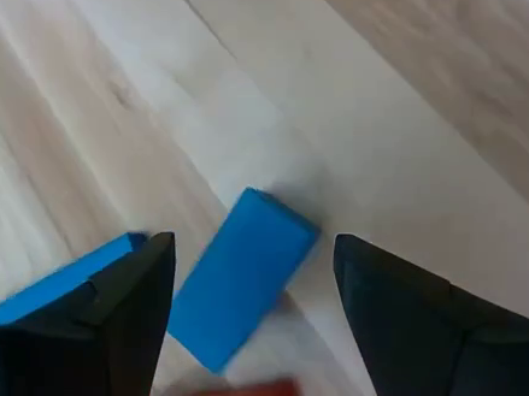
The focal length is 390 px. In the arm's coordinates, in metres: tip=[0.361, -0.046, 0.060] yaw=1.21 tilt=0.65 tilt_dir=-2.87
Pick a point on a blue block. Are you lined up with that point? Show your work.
Blue block: at (242, 278)
Spot straight below the gripper: (280, 250)
Error right in the image ≈ -0.014 m
Error up in the image ≈ -0.009 m
Image right, in the arm's axes = (cos(yaw), sin(yaw)) = (cos(1.21), sin(1.21)) = (0.353, 0.936)
Image up, in the arm's axes = (-sin(yaw), cos(yaw)) = (-0.936, 0.353)
Move = error right × image right + error up × image up = -0.014 × (0.353, 0.936) + (-0.009) × (-0.936, 0.353) = (0.003, -0.016) m
New position = tip + move = (0.361, -0.046) + (0.003, -0.016) = (0.364, -0.062) m
Length of the move = √(0.003² + (-0.016)²) = 0.016 m
Lined up (within 0.02 m)? 0.016 < 0.02, so yes
